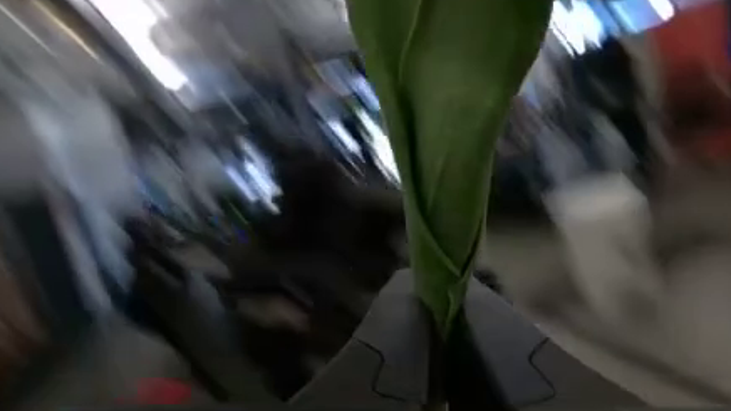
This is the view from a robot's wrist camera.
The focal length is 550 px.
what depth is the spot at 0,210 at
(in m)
4.276 metres

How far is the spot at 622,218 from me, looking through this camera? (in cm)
272.1 centimetres

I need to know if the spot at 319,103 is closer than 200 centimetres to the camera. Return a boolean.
False

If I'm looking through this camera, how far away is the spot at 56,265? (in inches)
179.8 inches

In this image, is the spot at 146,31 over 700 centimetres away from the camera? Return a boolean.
False

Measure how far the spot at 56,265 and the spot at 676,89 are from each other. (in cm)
517.3 centimetres

